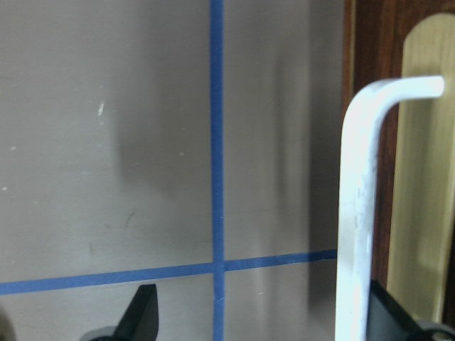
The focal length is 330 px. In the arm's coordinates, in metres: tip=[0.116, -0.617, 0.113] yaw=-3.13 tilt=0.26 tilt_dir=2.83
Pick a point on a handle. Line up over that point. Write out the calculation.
Handle: pixel (368, 108)
Spot straight below the gripper: (210, 215)
Error right in the picture ≈ 0.044 m
Error up in the picture ≈ 0.085 m
Picture right, in the arm's axes = (cos(yaw), sin(yaw)) = (cos(-3.13), sin(-3.13)) = (-1.000, -0.012)
Picture up, in the arm's axes = (-sin(yaw), cos(yaw)) = (0.012, -1.000)
Move = error right × picture right + error up × picture up = 0.044 × (-1.000, -0.012) + 0.085 × (0.012, -1.000) = (-0.043, -0.086) m
New position = tip + move = (0.116, -0.617) + (-0.043, -0.086) = (0.073, -0.703) m
Length of the move = √((-0.043)² + (-0.086)²) = 0.096 m
Lined up to begin with (within 0.02 m)? 0.096 ≥ 0.02, so no
